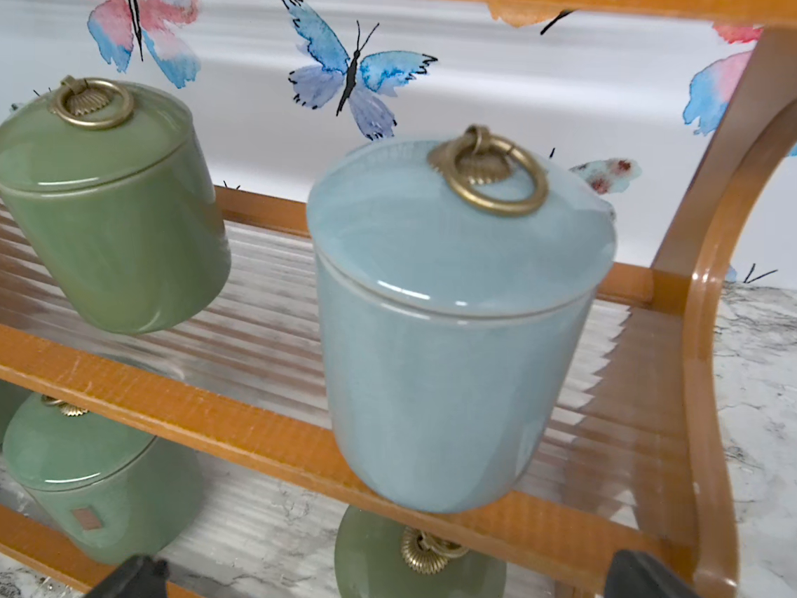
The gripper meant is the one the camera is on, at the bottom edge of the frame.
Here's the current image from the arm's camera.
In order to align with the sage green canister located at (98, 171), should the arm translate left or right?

left

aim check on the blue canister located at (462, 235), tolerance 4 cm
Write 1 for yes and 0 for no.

0

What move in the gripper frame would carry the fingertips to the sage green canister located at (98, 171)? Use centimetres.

left by 9.5 cm, up by 5.7 cm and forward by 10.0 cm

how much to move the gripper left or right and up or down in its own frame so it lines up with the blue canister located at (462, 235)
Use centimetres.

right by 1.9 cm and up by 5.5 cm

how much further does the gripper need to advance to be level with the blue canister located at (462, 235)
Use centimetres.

4.0 cm

